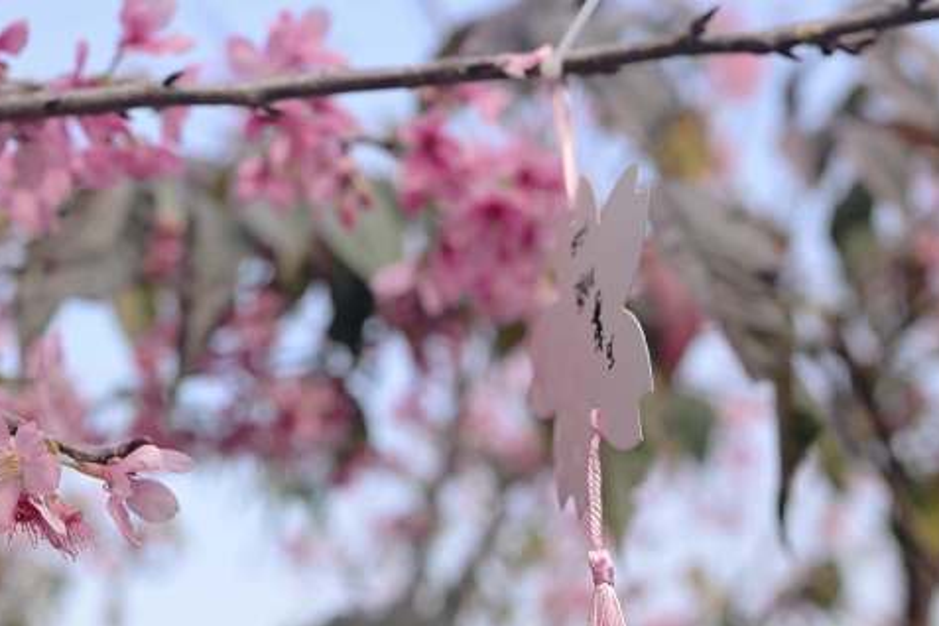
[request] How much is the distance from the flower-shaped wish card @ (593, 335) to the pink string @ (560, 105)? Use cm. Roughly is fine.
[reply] I get 8 cm.
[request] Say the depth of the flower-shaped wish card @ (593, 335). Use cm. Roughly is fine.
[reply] Somewhere near 49 cm.
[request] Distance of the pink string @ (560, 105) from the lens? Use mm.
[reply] The depth is 542 mm.
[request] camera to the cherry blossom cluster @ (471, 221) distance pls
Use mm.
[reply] Looks like 730 mm.
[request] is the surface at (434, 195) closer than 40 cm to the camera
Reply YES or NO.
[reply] NO
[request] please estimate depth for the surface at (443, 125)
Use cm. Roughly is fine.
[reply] Maybe 70 cm.
